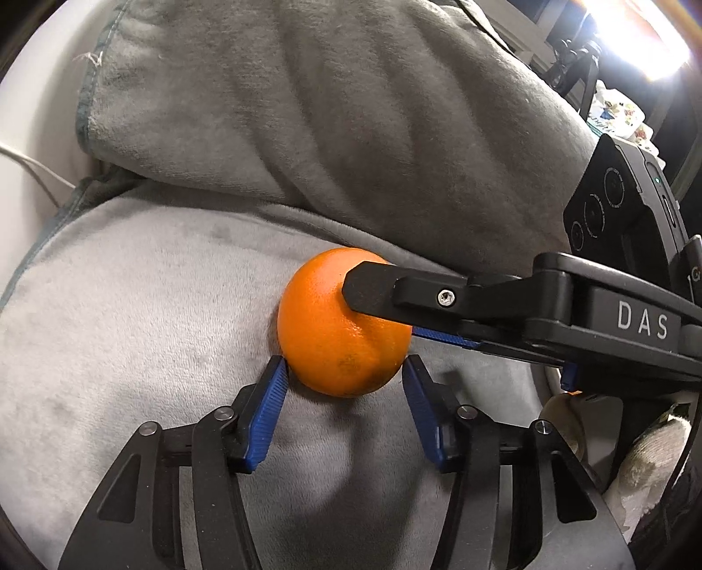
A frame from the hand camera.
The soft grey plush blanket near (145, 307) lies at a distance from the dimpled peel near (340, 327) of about 10.6 centimeters.
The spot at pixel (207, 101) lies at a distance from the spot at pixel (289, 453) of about 20.3 centimeters.
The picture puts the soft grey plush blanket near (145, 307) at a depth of 11.4 centimeters.
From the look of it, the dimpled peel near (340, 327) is 9.9 centimeters from the camera.
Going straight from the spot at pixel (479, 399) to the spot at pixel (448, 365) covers 3.6 centimeters.
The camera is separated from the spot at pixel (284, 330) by 10.8 centimeters.
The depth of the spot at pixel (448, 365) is 17.2 centimeters.
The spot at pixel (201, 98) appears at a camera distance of 11.7 centimeters.
